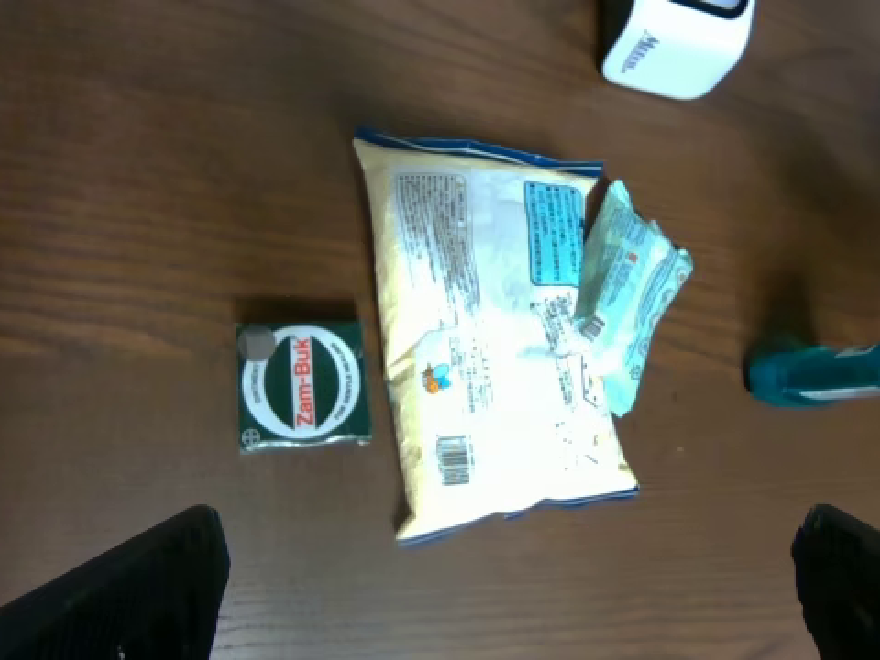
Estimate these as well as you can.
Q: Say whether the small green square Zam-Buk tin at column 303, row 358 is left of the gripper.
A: yes
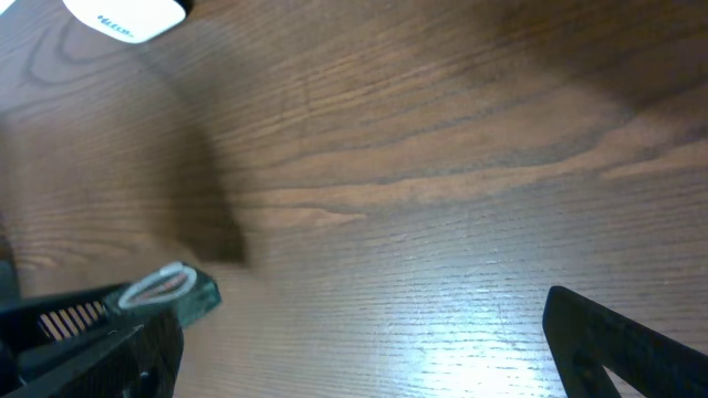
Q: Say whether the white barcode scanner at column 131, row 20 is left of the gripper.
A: yes
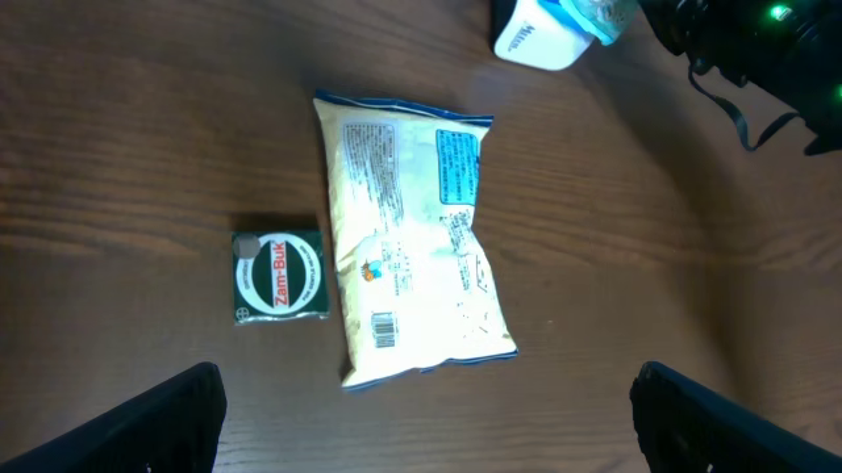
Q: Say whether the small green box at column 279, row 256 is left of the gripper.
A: yes
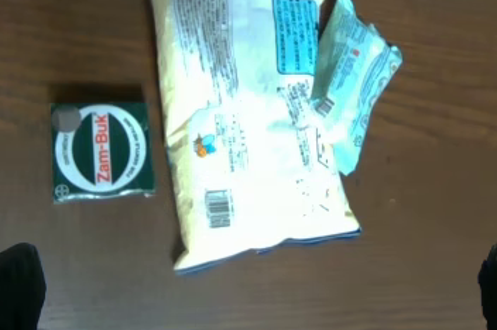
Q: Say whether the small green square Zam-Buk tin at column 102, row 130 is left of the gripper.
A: yes
